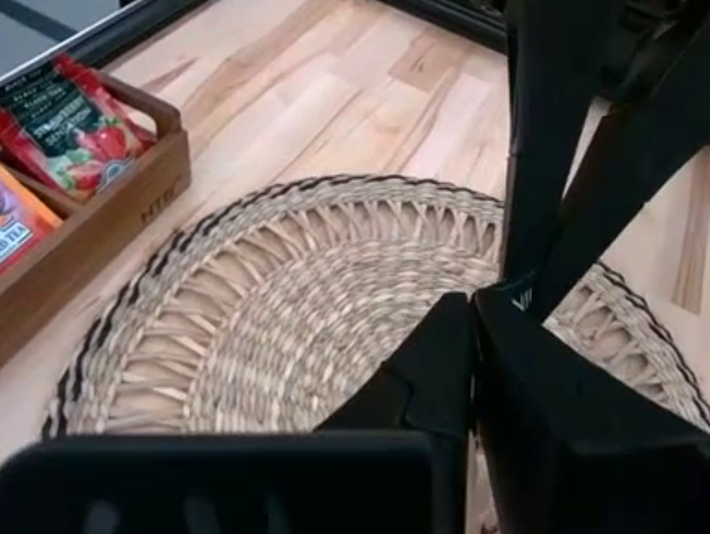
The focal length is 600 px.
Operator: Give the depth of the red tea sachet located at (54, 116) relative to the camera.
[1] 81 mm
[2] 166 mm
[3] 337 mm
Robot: [3] 337 mm
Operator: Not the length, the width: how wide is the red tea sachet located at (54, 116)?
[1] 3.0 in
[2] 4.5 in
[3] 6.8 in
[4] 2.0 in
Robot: [1] 3.0 in
